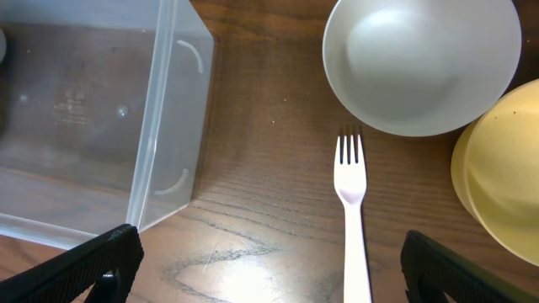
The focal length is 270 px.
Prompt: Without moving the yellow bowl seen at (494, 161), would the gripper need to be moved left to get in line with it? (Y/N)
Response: N

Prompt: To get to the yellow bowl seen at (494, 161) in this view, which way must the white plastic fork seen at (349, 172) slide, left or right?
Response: right

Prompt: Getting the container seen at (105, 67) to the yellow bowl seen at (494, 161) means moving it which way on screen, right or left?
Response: right

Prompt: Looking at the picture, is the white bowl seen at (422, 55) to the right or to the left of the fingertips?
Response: right

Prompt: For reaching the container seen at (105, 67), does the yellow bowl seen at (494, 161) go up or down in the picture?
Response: up

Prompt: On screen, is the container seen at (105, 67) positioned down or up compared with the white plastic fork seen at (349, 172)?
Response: up

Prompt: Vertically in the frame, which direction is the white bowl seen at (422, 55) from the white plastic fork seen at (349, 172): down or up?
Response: up

